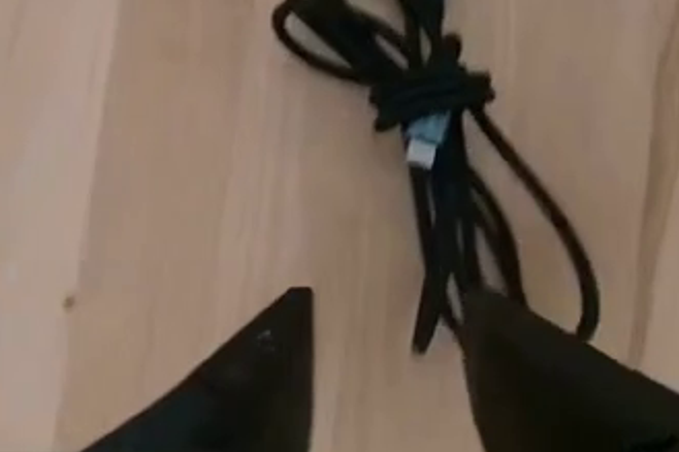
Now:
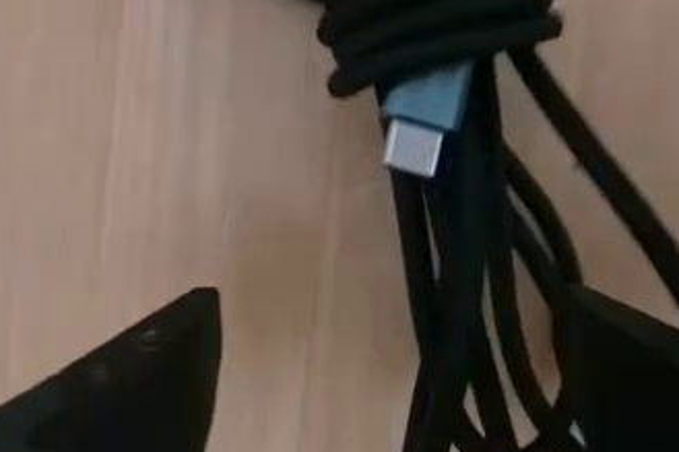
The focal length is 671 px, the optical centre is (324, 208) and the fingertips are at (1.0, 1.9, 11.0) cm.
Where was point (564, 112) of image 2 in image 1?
[502, 142]
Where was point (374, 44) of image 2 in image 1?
[402, 101]
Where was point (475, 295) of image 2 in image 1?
[453, 236]
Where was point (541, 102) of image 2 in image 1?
[488, 135]
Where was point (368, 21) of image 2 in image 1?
[398, 90]
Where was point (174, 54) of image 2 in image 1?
[273, 115]
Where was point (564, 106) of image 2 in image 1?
[501, 139]
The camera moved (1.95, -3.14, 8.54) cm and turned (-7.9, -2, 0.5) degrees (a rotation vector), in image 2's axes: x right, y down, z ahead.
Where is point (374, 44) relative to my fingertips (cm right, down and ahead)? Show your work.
Match in image 1: (402, 101)
Lens distortion: small
With the camera's turn undone = (402, 101) rotated by (7.9, 2, -0.5) degrees = (427, 2)
Disparity in x = 427 − 374 = 53 px
Pixels from centre = 427 − 324 = 103 px
Depth = (focal length × move right − pixels from centre × move ahead) ÷ disparity = (671 × 1.95 − 103 × 8.54) ÷ 53 = (1308.45 − 879.62) ÷ 53 = 428.83 ÷ 53 = 8.1 cm
Right of the camera = (x − centre x) × depth ÷ focal length = (374 − 324) × 8.1 ÷ 671 = 0.6 cm
Down from the camera = (y − centre y) × depth ÷ focal length = (44 − 208) × 8.1 ÷ 671 = -2.0 cm
Offset = (right, down, depth) − fingertips = (0.6, -2.0, 8.1) − (1.0, 1.9, 11.0) = (-0.4, -3.9, -2.9) cm
Between the fingers? no
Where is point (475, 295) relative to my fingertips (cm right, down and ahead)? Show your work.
Match in image 1: (453, 236)
Lens distortion: small
With the camera's turn undone = (453, 236) rotated by (7.9, 2, -0.5) degrees = (478, 142)
Disparity in y = 142 − 295 = -153 px
Pixels from centre = 142 − 208 = -66 px
Depth = (focal length × move down − pixels from centre × move ahead) ÷ disparity = (671 × (-3.14) − (-66) × 8.54) ÷ (-153) = (-2106.94 − (-563.64)) ÷ (-153) = -1543.3 ÷ (-153) = 10.1 cm
Right of the camera = (x − centre x) × depth ÷ focal length = (475 − 324) × 10.1 ÷ 671 = 2.3 cm
Down from the camera = (y − centre y) × depth ÷ focal length = (295 − 208) × 10.1 ÷ 671 = 1.3 cm
Offset = (right, down, depth) − fingertips = (2.3, 1.3, 10.1) − (1.0, 1.9, 11.0) = (1.3, -0.6, -0.9) cm
Between the fingers? yes
